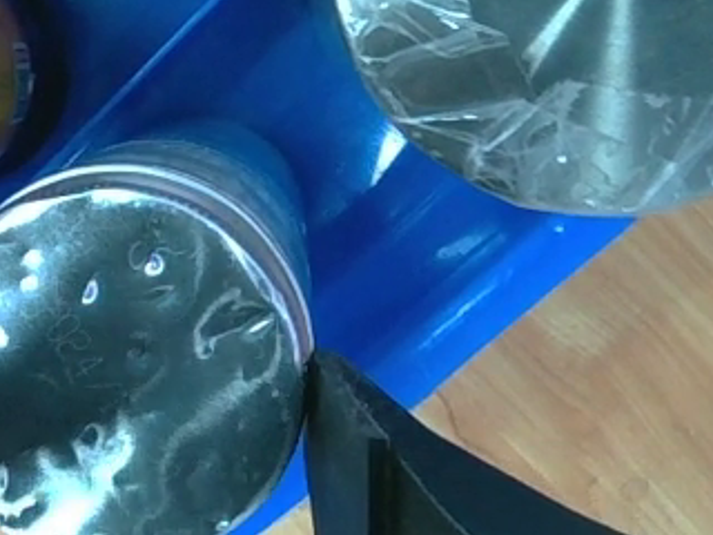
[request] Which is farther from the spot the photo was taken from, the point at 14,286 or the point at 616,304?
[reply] the point at 616,304
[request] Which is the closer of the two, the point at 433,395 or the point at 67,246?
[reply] the point at 67,246
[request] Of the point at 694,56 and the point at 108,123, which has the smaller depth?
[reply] the point at 694,56
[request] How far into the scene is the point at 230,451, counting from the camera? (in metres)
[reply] approx. 0.130 meters
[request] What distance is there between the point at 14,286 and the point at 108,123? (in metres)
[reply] approx. 0.102 meters
